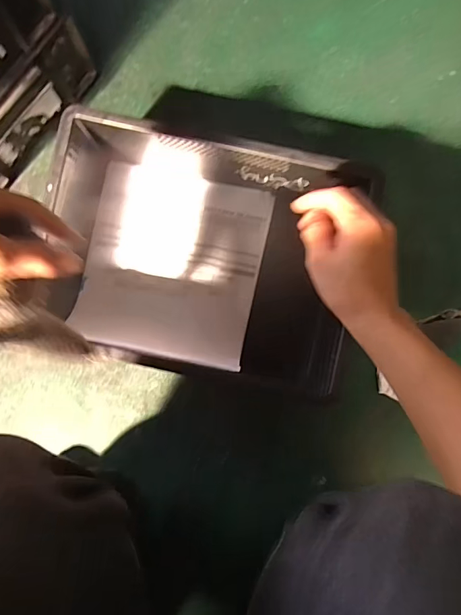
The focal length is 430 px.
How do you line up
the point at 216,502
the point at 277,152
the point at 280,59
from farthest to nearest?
the point at 280,59, the point at 216,502, the point at 277,152

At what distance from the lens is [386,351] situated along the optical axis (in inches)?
12.05

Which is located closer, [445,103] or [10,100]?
[10,100]

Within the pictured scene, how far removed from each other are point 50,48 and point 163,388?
415mm

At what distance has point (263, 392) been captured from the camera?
538 millimetres

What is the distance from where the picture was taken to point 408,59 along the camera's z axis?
0.569 metres

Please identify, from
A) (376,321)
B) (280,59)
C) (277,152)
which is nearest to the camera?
(376,321)

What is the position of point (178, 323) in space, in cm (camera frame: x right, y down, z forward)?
(-6.5, 2.0, 53.4)

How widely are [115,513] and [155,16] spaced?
63.0cm

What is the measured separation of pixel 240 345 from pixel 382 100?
1.228 ft

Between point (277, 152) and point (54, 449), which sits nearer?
point (277, 152)

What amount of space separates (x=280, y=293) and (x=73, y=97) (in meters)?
0.379

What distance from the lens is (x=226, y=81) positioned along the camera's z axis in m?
0.568

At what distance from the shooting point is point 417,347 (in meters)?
0.298

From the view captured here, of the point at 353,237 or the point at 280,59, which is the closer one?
the point at 353,237

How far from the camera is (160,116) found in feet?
1.835

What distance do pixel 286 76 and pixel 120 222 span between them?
0.295 metres

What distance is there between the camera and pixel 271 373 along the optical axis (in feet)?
1.768

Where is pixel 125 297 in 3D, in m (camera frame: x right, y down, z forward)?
(-0.130, -0.012, 0.529)

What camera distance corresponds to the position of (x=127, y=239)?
21.64 inches

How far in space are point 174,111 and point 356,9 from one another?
11.37 inches

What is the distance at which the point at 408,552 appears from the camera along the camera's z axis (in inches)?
6.67

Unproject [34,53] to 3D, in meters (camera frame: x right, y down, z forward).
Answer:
(-0.215, -0.277, 0.466)
